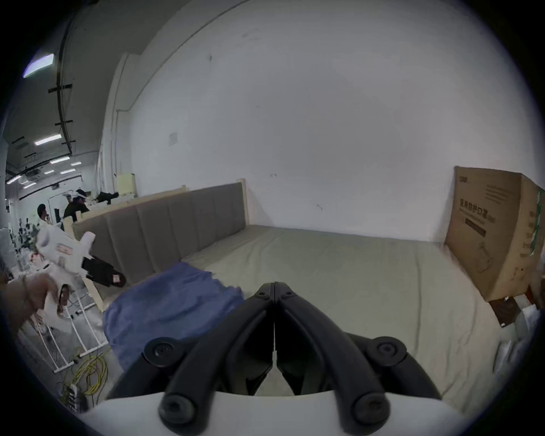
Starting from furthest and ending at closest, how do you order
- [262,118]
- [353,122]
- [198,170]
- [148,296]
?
[198,170] > [262,118] > [353,122] > [148,296]

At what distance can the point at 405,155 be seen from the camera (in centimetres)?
68.0

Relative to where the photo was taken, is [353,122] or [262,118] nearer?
[353,122]

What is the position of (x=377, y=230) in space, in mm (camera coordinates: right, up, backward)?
(662, -78, -878)

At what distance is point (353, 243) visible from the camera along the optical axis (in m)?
0.830

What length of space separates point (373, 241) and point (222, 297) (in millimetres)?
848

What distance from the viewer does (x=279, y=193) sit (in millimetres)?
1146

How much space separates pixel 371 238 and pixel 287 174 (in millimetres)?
693

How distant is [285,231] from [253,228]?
267 mm

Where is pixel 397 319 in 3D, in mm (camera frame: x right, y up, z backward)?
(365, -296, -314)

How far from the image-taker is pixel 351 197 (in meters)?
0.915

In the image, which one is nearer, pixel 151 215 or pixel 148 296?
pixel 148 296

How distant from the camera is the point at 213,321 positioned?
392mm

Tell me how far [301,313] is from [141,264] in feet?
2.742

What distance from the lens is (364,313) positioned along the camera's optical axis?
0.375m

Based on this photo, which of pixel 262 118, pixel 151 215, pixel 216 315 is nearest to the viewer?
pixel 216 315

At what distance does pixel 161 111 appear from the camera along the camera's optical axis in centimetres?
157.7

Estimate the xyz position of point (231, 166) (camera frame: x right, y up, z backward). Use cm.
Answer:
(-34.0, 43.1, -127.9)

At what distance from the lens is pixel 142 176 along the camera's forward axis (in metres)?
2.262

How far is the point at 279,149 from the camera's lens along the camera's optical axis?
3.447 ft

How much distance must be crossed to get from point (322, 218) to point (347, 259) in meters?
0.407

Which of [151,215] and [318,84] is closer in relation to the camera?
[151,215]

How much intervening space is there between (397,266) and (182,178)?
204.2 cm
